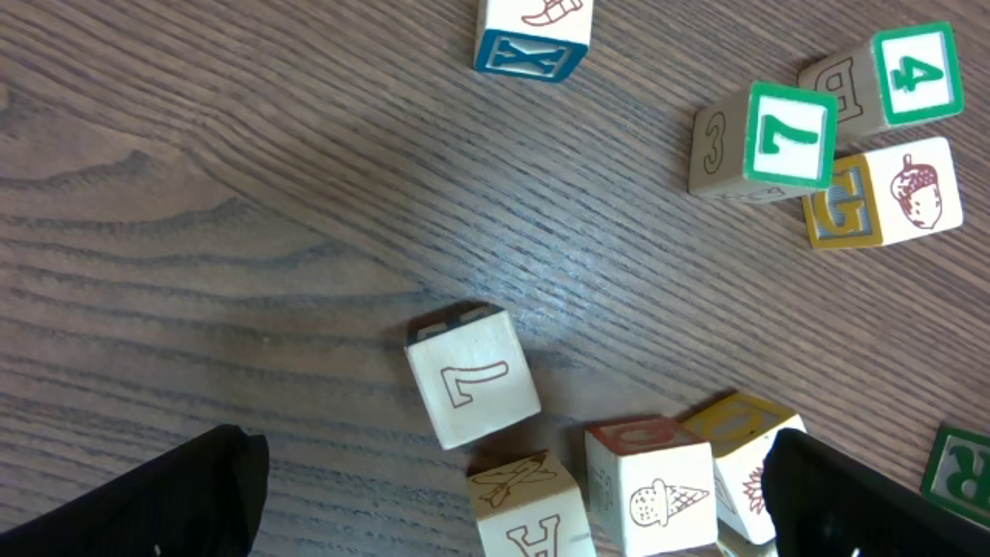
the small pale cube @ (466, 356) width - 3 cm
